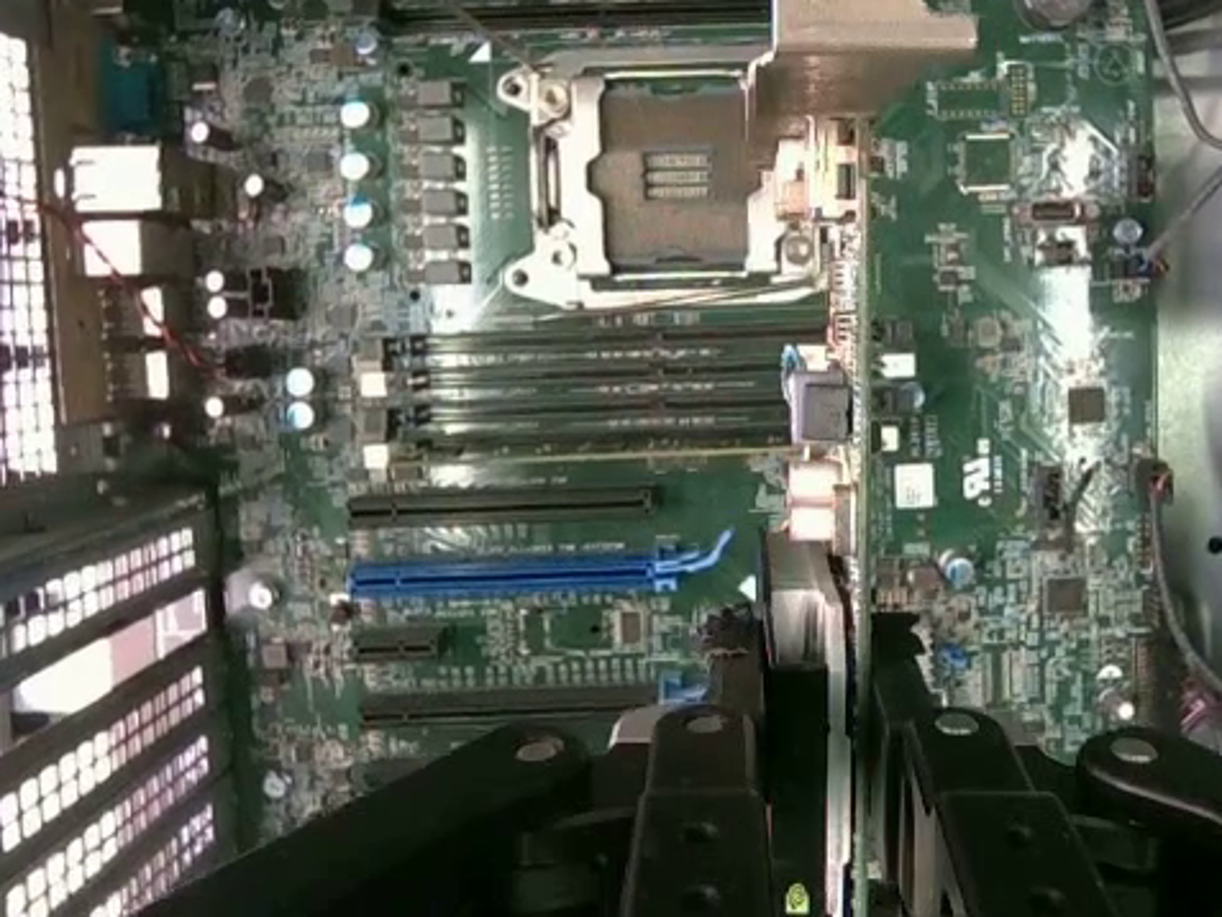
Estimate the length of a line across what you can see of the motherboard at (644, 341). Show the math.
True size ≈ 30.1 cm
Edge pixels: (116, 366), (1150, 318)
Size in the image = √((1150 - 116)² + (366 - 318)²) = 1035 px
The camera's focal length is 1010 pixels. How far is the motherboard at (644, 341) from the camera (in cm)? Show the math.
Distance = focal length · true size / size in the image = 1010 · 30.1 / 1035 = 29.4 cm
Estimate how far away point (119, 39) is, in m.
0.287
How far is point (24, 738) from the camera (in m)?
0.218
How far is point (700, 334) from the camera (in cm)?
29.7
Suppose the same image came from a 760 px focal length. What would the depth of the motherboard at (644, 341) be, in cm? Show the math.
Distance = focal length · true size / size in the image = 760 · 30.1 / 1035 = 22.1 cm
